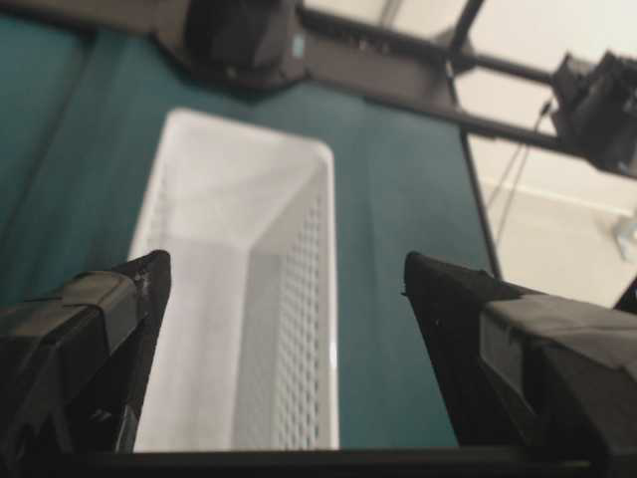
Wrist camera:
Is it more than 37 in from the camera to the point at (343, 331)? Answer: no
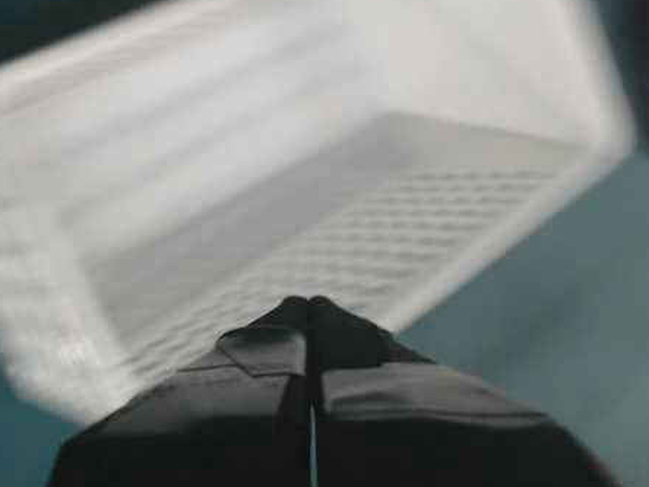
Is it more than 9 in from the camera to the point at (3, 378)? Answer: yes
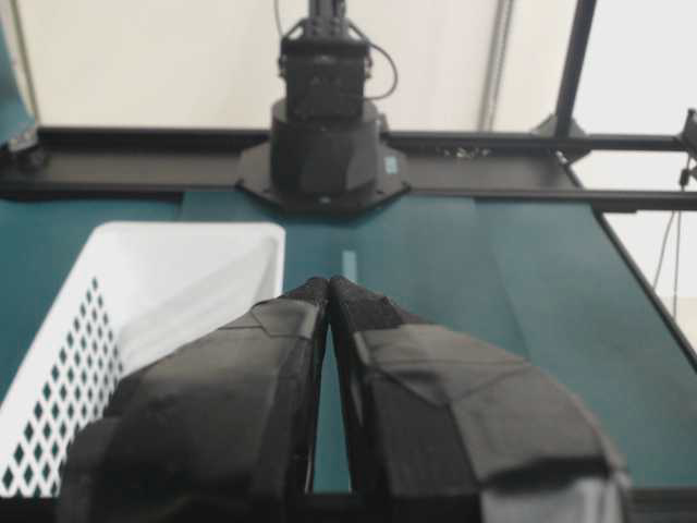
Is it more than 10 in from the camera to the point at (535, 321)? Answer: yes
